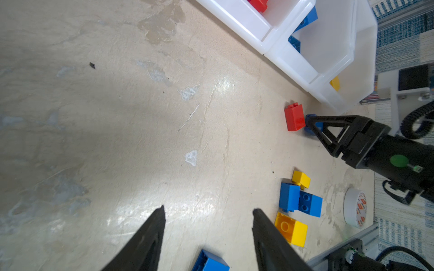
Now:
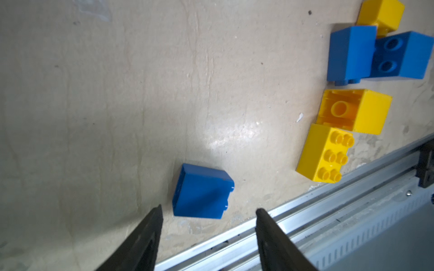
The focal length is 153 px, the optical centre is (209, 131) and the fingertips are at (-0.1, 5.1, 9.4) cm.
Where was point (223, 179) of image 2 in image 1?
[224, 265]
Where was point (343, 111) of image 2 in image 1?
[286, 229]
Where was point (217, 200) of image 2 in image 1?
out of view
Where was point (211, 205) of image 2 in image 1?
out of view
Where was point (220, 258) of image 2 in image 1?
out of view
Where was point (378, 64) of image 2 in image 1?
[301, 204]
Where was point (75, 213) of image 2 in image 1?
out of view
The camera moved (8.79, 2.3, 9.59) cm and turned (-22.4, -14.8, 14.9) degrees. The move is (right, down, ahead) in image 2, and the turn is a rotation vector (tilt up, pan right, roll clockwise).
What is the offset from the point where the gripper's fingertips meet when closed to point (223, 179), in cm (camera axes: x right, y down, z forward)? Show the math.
In image 1: (224, 265)
Lens distortion: small
Corrected for the turn = (224, 265) rotated by (22.4, 14.8, -14.9) degrees = (281, 178)
Parallax in x = 281 − 223 = 58 px
Pixels from centre = 281 − 209 = 72 px
Depth = (focal length × move right − pixels from centre × move ahead) / parallax = (153 × 8.79 − 72 × 9.59) / 58 = (1344.87 − 690.48) / 58 = 654.39 / 58 = 11.3 cm
Right of the camera ≈ 1.0 cm
Down from the camera ≈ 3.3 cm
From the fingertips = (right, down, depth) − fingertips = (1.0, 3.3, 11.3) − (-0.1, 5.1, 9.4) = (1.1, -1.8, 1.9) cm
Is that point where the fingertips would close? no
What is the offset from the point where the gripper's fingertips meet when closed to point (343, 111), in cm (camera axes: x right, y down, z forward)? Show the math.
In image 1: (286, 229)
Lens distortion: small, but non-square pixels can throw off triangulation
Depth by eye ≈ 13.0 cm
Right of the camera ≈ 11.5 cm
Down from the camera ≈ -1.6 cm
From the fingertips = (right, down, depth) − fingertips = (11.5, -1.6, 13.0) − (-0.1, 5.1, 9.4) = (11.6, -6.7, 3.6) cm
Is that point where the fingertips would close? no
